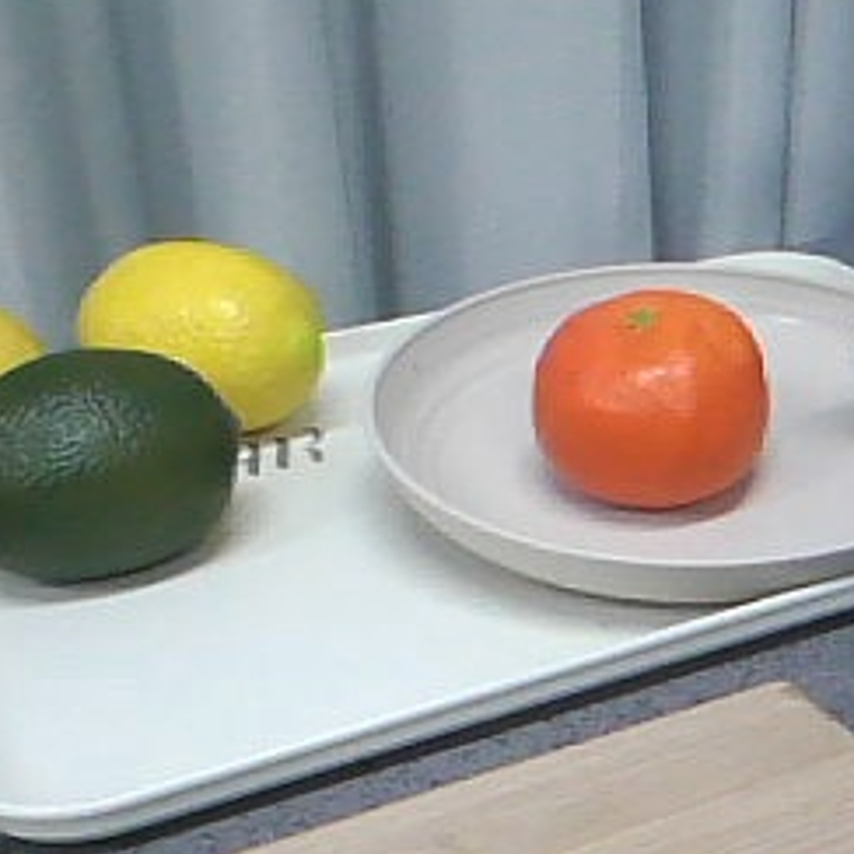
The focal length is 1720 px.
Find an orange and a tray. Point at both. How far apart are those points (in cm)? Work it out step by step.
Orange: pixel (652, 404), depth ≈ 48.0 cm
Tray: pixel (327, 638), depth ≈ 45.4 cm
Offset in the image plane ≈ 10.7 cm
Depth offset = 48.0 - 45.4 = 2.6 cm
Distance = √(offset in the image plane² + depth offset²) = √(10.7² + 2.6²) = 11.0 cm
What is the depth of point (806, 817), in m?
0.36
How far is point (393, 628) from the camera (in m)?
0.46
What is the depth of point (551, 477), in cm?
53.6
